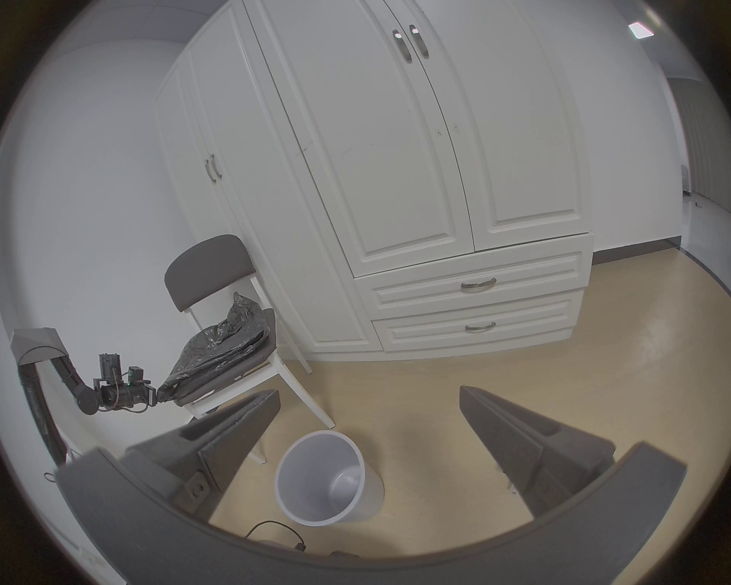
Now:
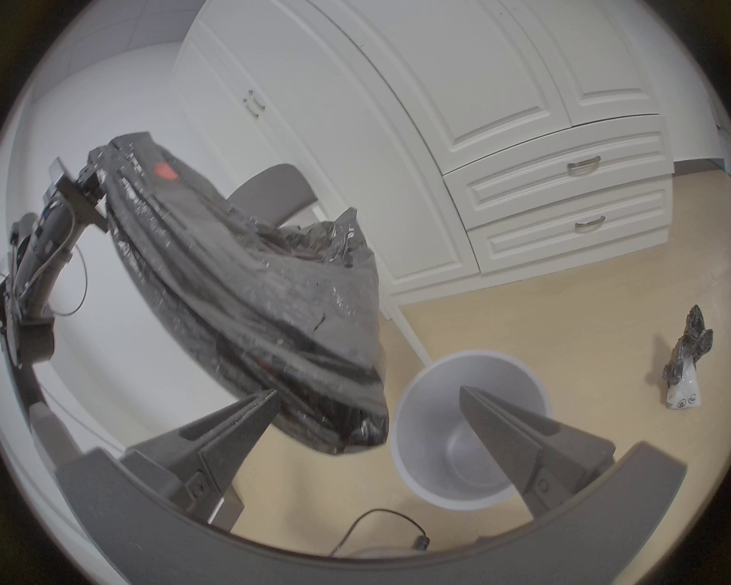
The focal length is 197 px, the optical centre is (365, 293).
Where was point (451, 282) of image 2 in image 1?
[361, 352]
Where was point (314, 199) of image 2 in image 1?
[252, 271]
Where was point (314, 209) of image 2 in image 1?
[251, 279]
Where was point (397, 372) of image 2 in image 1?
[306, 423]
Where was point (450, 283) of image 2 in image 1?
[360, 353]
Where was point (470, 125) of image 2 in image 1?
[381, 243]
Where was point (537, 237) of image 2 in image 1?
[430, 332]
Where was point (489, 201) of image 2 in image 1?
[390, 303]
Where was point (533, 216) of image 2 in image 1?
[428, 318]
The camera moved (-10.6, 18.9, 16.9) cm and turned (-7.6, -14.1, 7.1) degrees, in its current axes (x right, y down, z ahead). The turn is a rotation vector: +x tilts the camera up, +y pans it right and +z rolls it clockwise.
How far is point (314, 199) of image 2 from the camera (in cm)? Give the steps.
Match in image 1: (252, 271)
Lens distortion: too large to triangulate
Depth ≈ 64.6 cm
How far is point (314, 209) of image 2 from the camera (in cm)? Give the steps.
Match in image 1: (251, 279)
Lens distortion: too large to triangulate
Depth ≈ 66.6 cm
